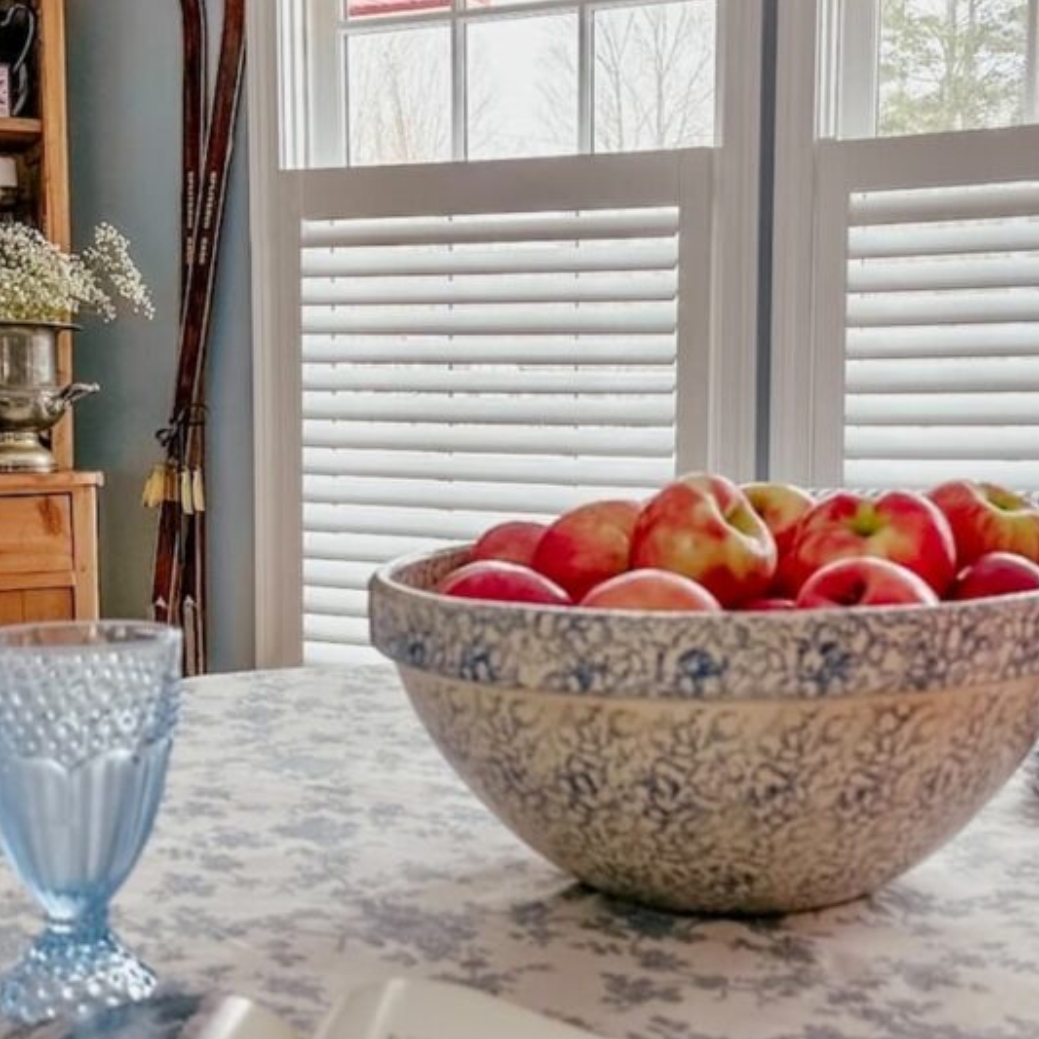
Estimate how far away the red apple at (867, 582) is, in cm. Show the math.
Edge pixels: (796, 599), (938, 596)
Real size ~ 6.8 cm
Apparent size = sqrt((938 - 796)**2 + (599 - 596)**2) = 142 px
Focal length ~ 1720 px
Distance = focal length * real size / apparent size = 1720 * 6.8 / 142 = 82.4 cm
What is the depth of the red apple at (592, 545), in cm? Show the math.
Edge pixels: (538, 573), (639, 503)
Real size ~ 6.6 cm
Apparent size = sqrt((639 - 538)**2 + (573 - 503)**2) = 123 px
Distance = focal length * real size / apparent size = 1720 * 6.6 / 123 = 92.3 cm
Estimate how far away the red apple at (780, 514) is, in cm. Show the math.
Edge pixels: (747, 485), (783, 537)
Real size ~ 3.7 cm
Apparent size = sqrt((783 - 747)**2 + (537 - 485)**2) = 63 px
Distance = focal length * real size / apparent size = 1720 * 3.7 / 63 = 101.0 cm
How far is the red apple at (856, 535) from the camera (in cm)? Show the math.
Edge pixels: (782, 548), (955, 546)
Real size ~ 9.2 cm
Apparent size = sqrt((955 - 782)**2 + (548 - 546)**2) = 173 px
Distance = focal length * real size / apparent size = 1720 * 9.2 / 173 = 91.5 cm
